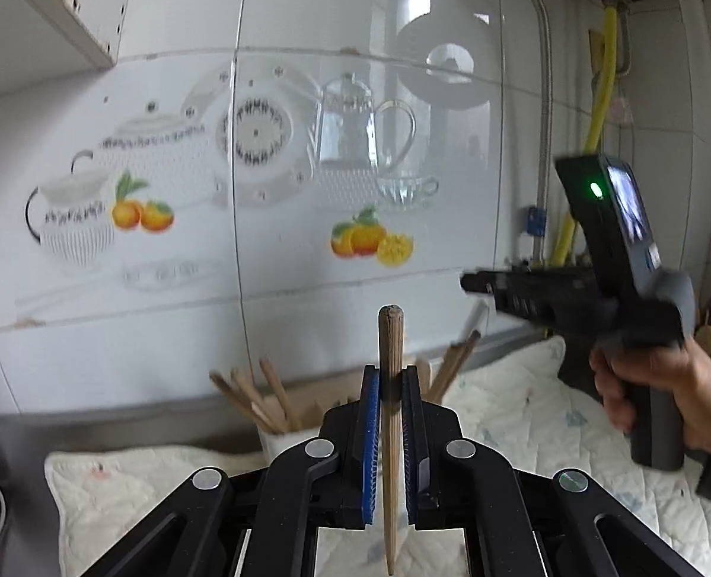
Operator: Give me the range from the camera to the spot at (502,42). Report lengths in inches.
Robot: Around 15.0 in
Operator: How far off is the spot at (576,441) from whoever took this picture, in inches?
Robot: Around 16.3 in
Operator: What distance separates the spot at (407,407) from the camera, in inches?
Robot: Around 3.9 in
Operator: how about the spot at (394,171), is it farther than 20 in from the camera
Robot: Nope
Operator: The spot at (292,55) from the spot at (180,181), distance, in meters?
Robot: Around 0.164 m
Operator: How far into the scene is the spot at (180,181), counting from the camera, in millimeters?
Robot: Around 308 mm
